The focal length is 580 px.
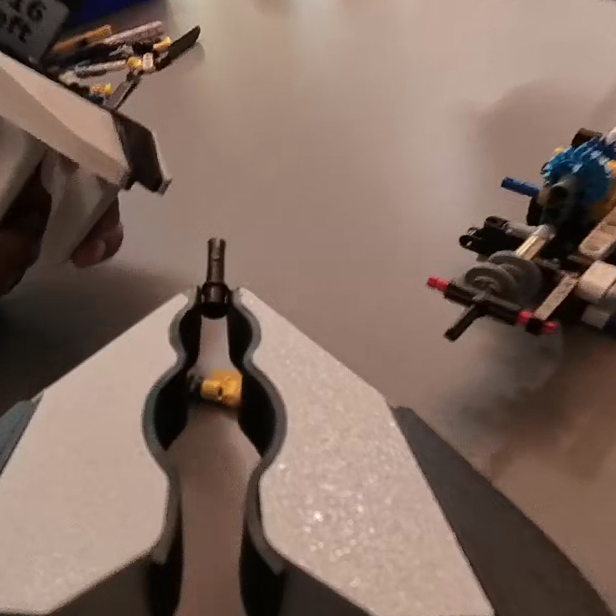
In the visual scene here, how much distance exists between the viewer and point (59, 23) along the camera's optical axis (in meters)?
0.259

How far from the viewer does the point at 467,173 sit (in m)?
0.325

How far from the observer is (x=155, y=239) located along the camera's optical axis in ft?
0.988

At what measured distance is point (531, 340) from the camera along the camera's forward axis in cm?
23.8

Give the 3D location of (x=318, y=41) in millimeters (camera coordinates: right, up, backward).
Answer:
(1, 208, -477)

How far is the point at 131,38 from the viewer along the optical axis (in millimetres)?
509

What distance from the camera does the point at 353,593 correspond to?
0.216 ft

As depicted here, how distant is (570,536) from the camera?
181mm

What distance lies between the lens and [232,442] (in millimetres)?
207

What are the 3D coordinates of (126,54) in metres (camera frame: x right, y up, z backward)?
(-0.158, 0.212, -0.482)

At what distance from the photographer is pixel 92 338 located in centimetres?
25.0
